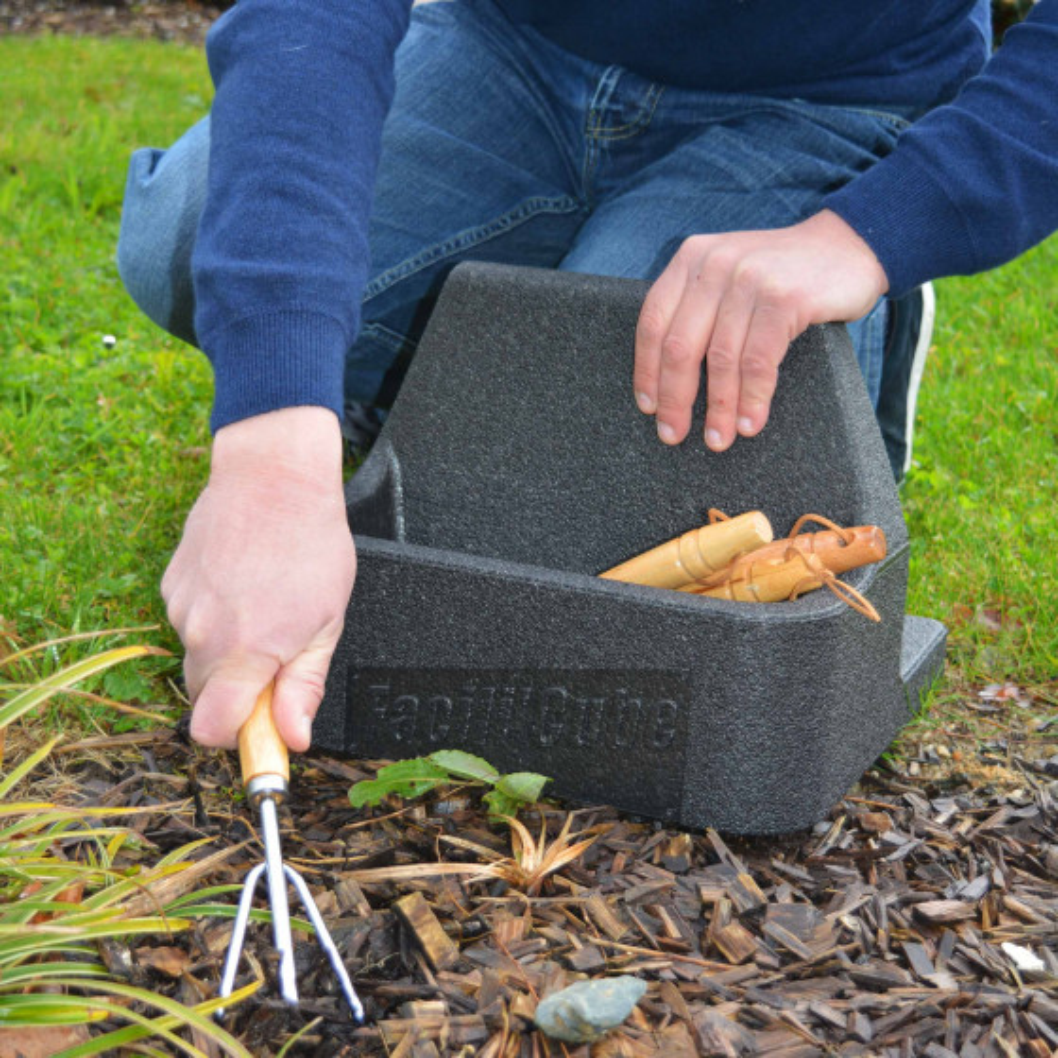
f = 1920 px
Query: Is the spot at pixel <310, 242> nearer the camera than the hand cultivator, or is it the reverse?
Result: The hand cultivator.
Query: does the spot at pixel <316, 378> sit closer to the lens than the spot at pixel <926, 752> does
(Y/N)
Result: Y.
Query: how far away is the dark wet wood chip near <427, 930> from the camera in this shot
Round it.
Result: 105cm.
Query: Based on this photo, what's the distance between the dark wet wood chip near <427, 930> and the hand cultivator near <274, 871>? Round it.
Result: 12cm.
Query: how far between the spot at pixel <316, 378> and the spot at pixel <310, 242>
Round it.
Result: 9cm.
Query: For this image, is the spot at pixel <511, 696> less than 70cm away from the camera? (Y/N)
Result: N.
